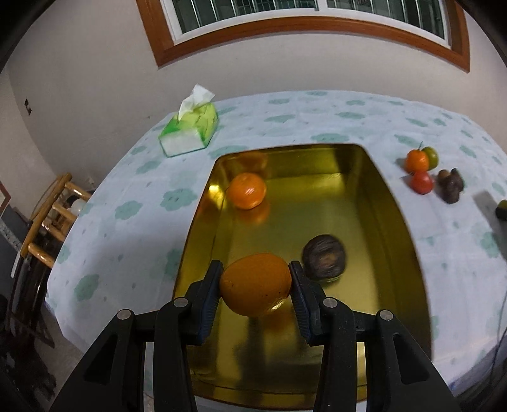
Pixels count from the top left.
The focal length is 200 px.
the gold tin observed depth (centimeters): 13.6
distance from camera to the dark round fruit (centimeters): 14.5
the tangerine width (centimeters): 4.4
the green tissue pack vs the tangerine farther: green tissue pack
